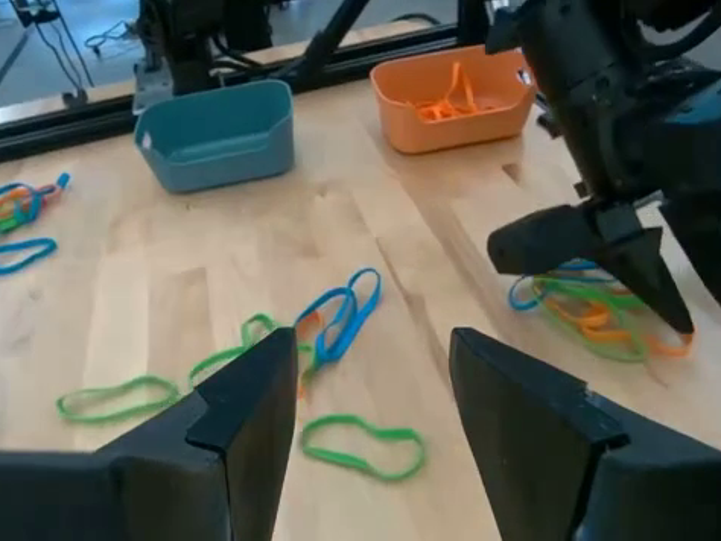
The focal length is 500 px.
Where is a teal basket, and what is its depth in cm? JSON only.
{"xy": [215, 134], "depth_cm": 53.7}
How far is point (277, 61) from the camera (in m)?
0.645
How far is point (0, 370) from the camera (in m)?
0.357
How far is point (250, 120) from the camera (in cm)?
53.2
